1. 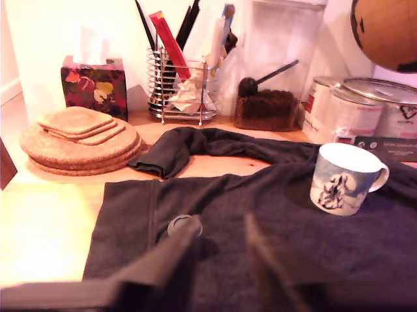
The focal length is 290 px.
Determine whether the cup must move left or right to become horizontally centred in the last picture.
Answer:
left
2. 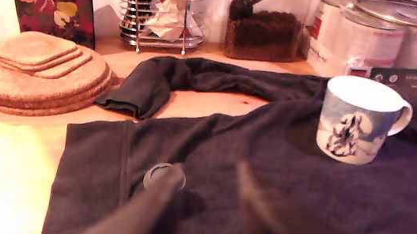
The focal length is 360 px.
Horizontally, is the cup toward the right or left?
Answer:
right
